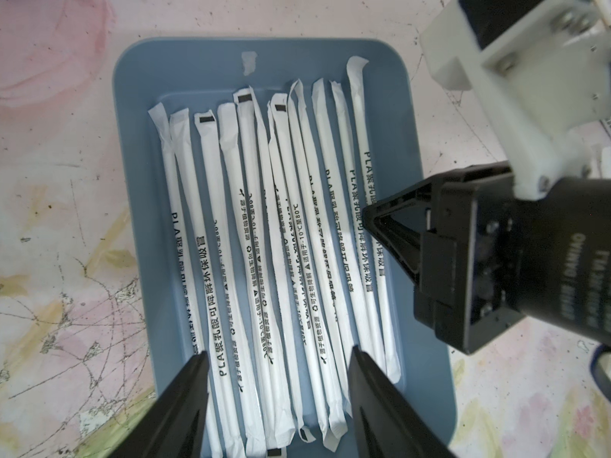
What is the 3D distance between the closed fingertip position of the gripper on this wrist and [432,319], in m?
0.076

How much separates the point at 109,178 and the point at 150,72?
70 millimetres

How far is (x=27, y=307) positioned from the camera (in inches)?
5.66

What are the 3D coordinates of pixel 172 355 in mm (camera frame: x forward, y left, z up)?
(151, 82, -72)

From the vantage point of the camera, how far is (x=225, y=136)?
17.4 centimetres

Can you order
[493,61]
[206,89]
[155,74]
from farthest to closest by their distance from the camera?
[206,89]
[155,74]
[493,61]

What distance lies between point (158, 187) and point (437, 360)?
226mm

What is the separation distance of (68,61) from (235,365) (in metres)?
0.223

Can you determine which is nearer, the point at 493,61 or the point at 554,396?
the point at 493,61

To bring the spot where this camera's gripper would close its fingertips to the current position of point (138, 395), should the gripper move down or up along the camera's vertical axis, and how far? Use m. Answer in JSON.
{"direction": "down", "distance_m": 0.055}

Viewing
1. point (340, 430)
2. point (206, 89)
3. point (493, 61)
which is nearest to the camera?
point (493, 61)

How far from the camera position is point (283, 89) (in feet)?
0.633

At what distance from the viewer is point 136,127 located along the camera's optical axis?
144 millimetres

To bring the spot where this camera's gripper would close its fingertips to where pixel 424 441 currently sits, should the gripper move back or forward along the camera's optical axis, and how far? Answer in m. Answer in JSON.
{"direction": "back", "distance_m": 0.033}

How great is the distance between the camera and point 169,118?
0.166 m

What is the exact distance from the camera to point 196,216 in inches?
6.54

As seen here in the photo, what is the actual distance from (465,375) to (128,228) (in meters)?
0.299

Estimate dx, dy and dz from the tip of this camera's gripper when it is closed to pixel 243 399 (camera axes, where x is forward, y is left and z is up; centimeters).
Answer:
(8.0, 3.4, -6.1)

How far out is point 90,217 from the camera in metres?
0.156

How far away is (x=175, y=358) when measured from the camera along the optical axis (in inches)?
6.10

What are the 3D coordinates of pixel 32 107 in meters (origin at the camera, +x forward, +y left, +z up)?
(0.146, 0.175, 0.073)

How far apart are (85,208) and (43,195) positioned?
0.082 feet

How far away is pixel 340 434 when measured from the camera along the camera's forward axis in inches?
7.77

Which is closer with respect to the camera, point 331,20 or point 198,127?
point 198,127

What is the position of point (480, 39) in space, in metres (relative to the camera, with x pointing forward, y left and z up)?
(0.104, -0.067, 0.068)

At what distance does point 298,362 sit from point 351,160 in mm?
149

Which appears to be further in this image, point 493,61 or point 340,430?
point 340,430
